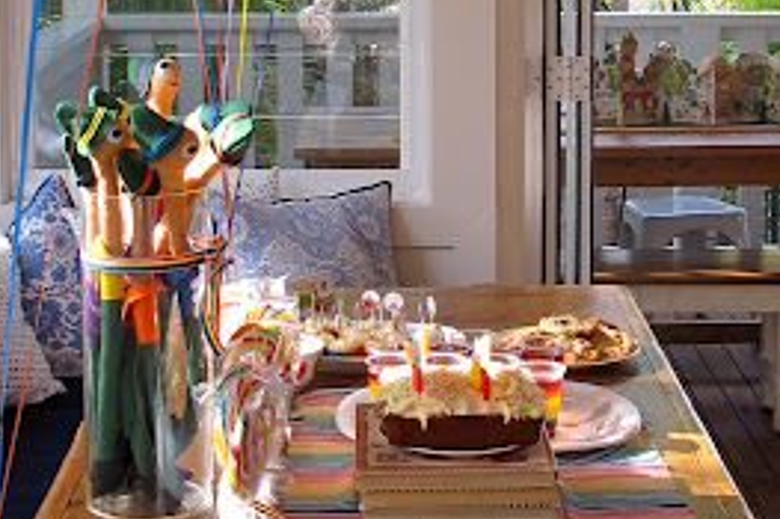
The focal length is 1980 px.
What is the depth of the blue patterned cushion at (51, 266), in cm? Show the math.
Edge pixels: (55, 173), (62, 383)
Real span ≈ 38.2 cm
Span in pixels = √((62 − 55)² + (383 − 173)²) = 210 px
Depth = focal length × real span / span in pixels = 1980 × 38.2 / 210 = 360.2 cm
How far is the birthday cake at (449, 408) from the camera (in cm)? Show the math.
Edge pixels: (374, 411), (545, 402)
Real span ≈ 17.9 cm
Span in pixels = √((545 − 374)² + (411 − 402)²) = 171 px
Depth = focal length × real span / span in pixels = 1980 × 17.9 / 171 = 207.3 cm
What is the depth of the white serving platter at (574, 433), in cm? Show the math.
Edge pixels: (338, 404), (641, 425)
Real span ≈ 36.5 cm
Span in pixels = √((641 − 338)² + (425 − 404)²) = 304 px
Depth = focal length × real span / span in pixels = 1980 × 36.5 / 304 = 237.7 cm
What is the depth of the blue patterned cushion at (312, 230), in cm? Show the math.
Edge pixels: (231, 236), (392, 236)
Real span ≈ 31.9 cm
Span in pixels = 392 − 231 = 161 px
Depth = focal length × real span / span in pixels = 1980 × 31.9 / 161 = 392.3 cm
